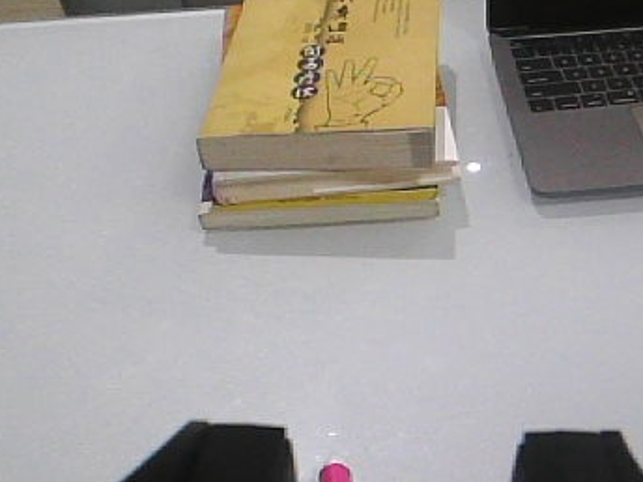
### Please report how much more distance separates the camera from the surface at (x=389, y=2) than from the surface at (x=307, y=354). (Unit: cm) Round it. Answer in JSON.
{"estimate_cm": 15}

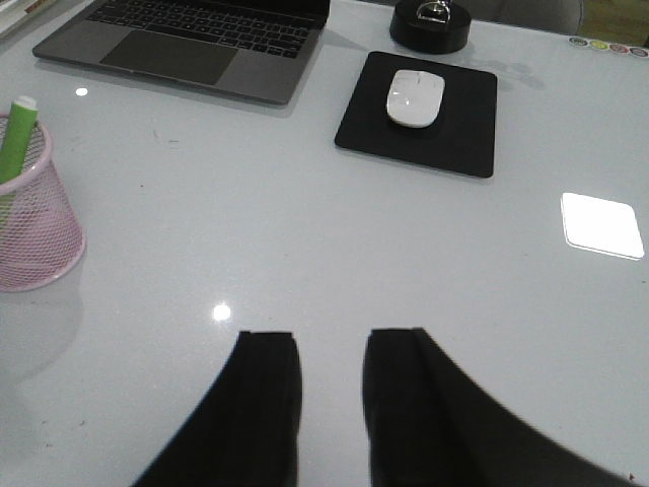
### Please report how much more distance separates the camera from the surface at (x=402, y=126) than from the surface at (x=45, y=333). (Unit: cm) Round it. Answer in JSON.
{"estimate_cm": 19}

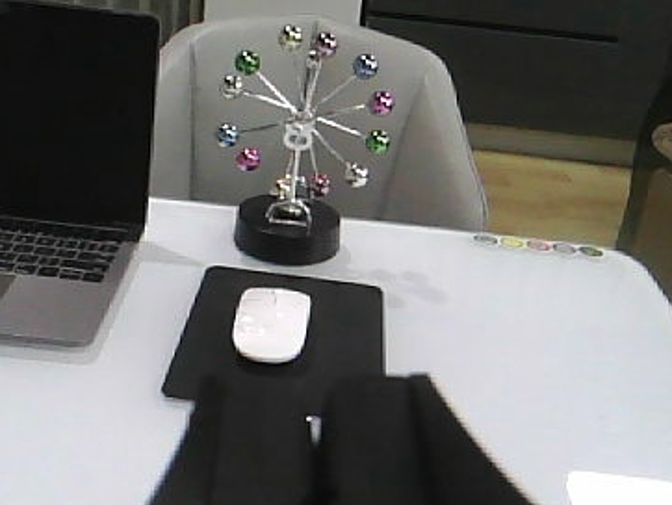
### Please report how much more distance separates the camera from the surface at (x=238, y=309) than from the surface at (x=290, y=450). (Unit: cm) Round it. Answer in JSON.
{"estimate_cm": 64}

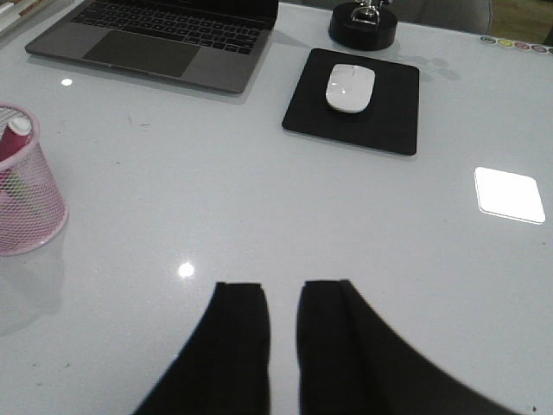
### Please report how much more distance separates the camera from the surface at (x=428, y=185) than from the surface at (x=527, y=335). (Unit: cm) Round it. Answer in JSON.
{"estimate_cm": 11}

